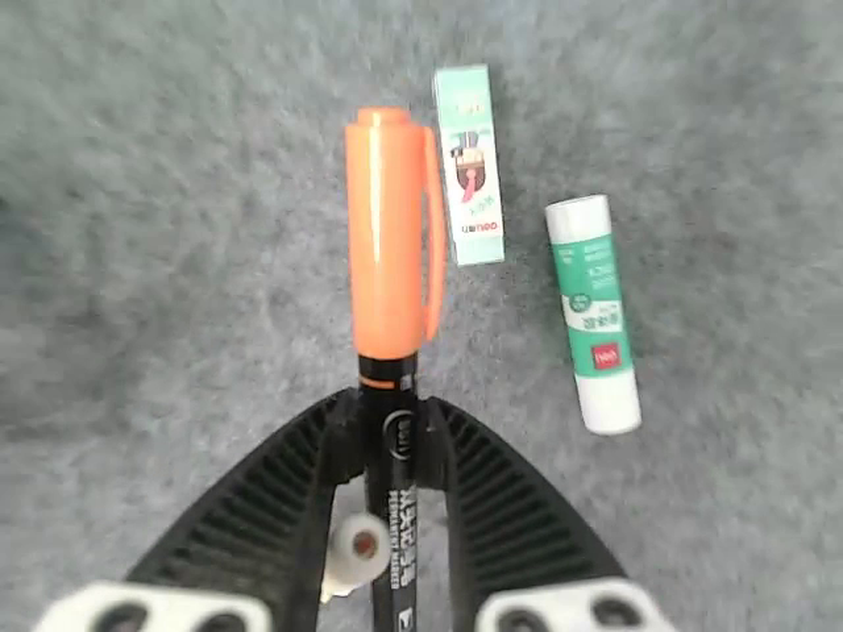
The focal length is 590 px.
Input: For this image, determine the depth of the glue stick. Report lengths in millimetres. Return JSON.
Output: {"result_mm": 197}
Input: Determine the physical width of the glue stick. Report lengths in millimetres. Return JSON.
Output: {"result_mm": 19}
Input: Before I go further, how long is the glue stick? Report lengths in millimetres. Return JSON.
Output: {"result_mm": 82}
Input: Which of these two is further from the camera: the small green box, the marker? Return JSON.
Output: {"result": "small green box"}
